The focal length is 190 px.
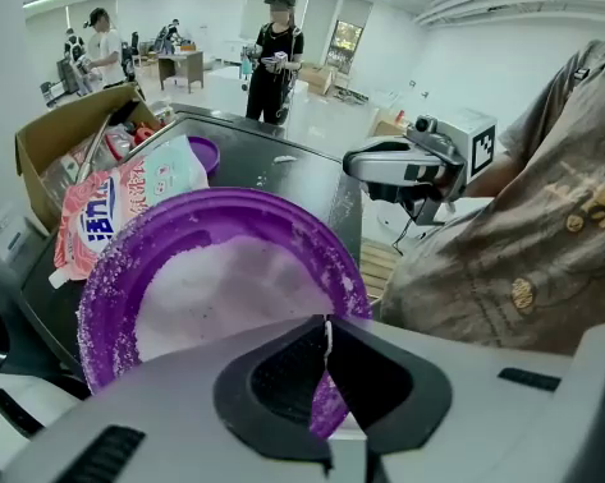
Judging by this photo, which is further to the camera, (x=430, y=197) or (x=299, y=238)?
(x=430, y=197)

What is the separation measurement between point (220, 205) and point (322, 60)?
5.433 m

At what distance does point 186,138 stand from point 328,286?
1.105 feet

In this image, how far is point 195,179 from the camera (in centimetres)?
25.6

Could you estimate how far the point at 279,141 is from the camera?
46.1cm

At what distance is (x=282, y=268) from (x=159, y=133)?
20.36 inches

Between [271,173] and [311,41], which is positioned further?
[311,41]

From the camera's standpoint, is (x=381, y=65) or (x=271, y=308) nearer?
(x=271, y=308)

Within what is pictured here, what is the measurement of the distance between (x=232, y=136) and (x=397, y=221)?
1.862 m

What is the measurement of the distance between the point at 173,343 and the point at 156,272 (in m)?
0.061

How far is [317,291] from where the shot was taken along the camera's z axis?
0.162m

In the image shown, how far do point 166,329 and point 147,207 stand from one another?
182 mm

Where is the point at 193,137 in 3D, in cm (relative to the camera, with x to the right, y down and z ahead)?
(-26.3, -23.9, 39.1)

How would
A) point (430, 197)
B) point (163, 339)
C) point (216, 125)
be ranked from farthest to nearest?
point (216, 125) → point (430, 197) → point (163, 339)

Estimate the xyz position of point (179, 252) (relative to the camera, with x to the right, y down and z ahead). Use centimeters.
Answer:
(-10.3, 1.1, 15.0)

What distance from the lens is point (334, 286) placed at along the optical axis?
0.145m

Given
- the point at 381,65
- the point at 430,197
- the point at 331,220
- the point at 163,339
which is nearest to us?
the point at 163,339

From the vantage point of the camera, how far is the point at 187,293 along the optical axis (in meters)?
0.153

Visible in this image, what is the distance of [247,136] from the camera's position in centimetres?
45.1

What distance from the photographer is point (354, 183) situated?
0.427 meters

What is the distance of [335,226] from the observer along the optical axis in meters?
0.347

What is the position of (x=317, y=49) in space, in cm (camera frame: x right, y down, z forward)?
(25.1, -453.6, 327.2)

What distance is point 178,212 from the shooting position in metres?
0.126
